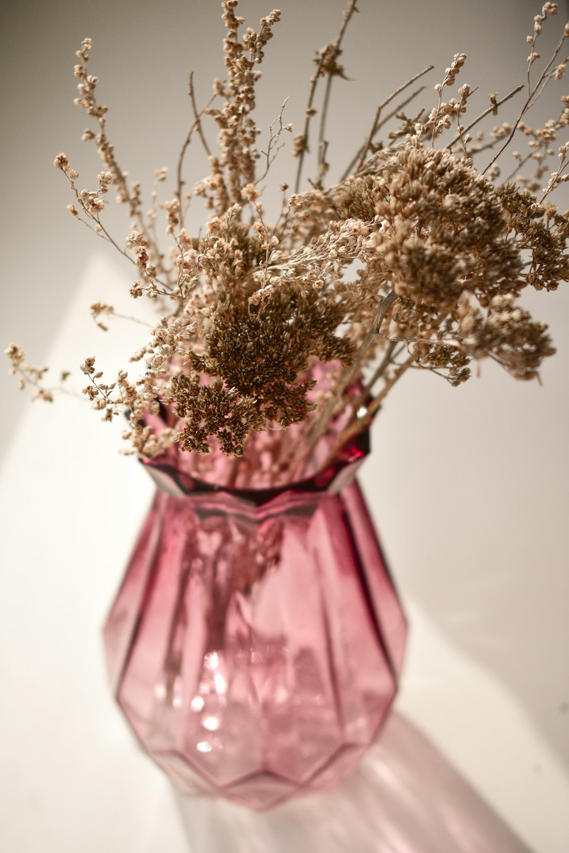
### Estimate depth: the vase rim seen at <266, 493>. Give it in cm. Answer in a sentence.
The vase rim seen at <266, 493> has a depth from the camera of 44.6 cm.

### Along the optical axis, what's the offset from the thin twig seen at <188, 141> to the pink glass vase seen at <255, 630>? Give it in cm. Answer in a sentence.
The front-to-back separation from the thin twig seen at <188, 141> back to the pink glass vase seen at <255, 630> is 6.6 cm.

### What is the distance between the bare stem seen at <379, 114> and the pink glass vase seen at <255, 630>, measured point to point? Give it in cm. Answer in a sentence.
The actual distance between the bare stem seen at <379, 114> and the pink glass vase seen at <255, 630> is close to 23.2 cm.

